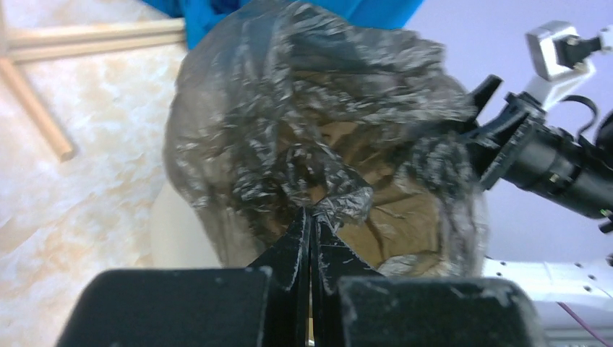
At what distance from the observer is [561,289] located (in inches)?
17.93

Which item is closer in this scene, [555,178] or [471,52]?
[555,178]

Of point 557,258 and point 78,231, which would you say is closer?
point 78,231

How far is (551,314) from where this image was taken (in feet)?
2.36

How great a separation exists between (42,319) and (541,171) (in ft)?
1.59

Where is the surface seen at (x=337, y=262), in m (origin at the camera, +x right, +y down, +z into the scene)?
(0.007, 0.024, 0.083)

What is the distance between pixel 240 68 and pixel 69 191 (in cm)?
30.7

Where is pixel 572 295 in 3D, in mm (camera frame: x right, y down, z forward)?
(381, 178, 452)

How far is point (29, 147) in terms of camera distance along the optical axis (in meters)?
0.34

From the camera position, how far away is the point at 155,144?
1.415 ft

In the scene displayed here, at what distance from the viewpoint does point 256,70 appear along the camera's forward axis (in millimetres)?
168

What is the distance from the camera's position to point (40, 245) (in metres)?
0.32

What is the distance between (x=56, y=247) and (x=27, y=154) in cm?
10.9

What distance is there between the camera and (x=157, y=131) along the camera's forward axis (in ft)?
1.45

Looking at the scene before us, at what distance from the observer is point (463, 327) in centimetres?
3.0

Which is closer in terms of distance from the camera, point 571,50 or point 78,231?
point 571,50

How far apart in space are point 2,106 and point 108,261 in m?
0.21
